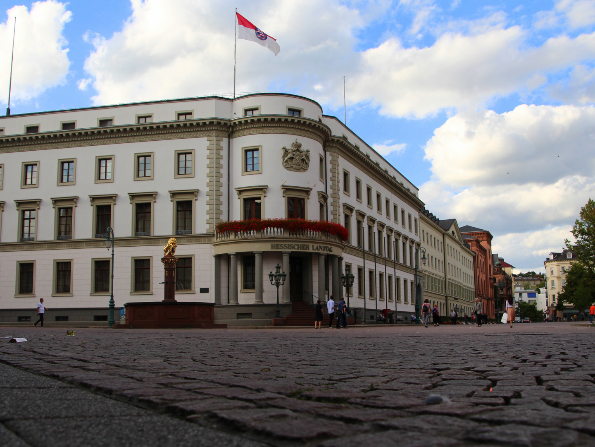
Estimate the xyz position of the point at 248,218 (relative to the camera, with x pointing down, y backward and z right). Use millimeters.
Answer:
(-333, -38550, -3174)

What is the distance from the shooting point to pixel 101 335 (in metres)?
17.1

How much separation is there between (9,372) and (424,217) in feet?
225

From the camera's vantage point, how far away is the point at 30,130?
42.0 m

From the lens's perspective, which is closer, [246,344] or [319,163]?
[246,344]

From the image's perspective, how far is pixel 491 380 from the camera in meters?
5.34

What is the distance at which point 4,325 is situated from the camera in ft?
120

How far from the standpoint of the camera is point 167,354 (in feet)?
29.2

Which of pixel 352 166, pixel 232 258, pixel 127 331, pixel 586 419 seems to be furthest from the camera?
pixel 352 166

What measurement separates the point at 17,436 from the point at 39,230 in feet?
135

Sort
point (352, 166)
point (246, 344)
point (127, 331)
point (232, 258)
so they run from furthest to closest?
point (352, 166) → point (232, 258) → point (127, 331) → point (246, 344)

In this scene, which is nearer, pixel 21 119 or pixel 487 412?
pixel 487 412

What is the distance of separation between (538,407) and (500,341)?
1096 cm

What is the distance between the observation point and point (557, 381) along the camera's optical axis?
5134mm

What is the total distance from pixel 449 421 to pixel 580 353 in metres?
6.95

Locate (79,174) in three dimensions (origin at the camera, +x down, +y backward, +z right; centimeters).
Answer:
(-329, -4056, -1474)

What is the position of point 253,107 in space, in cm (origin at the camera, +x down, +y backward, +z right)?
(-761, -3949, -292)

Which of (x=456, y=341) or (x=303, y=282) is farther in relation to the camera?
(x=303, y=282)

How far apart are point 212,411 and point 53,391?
63.5 inches

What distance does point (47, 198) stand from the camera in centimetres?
4081

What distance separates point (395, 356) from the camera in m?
8.90

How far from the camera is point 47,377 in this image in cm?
528

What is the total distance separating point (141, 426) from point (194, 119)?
37.5m
